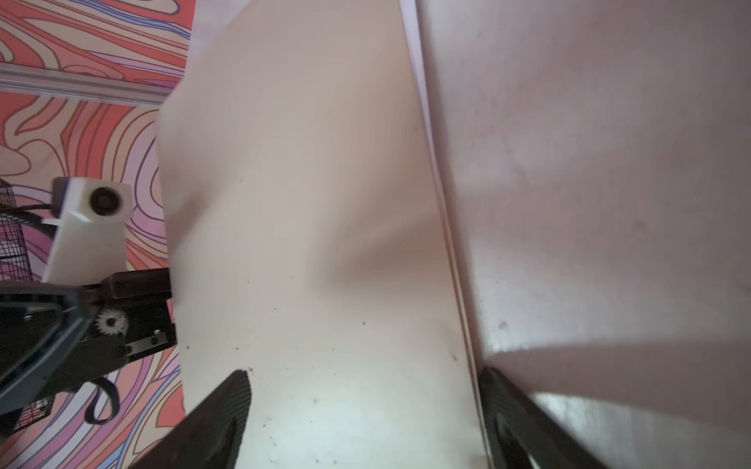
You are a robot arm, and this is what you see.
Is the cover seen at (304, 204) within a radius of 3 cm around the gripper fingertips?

no

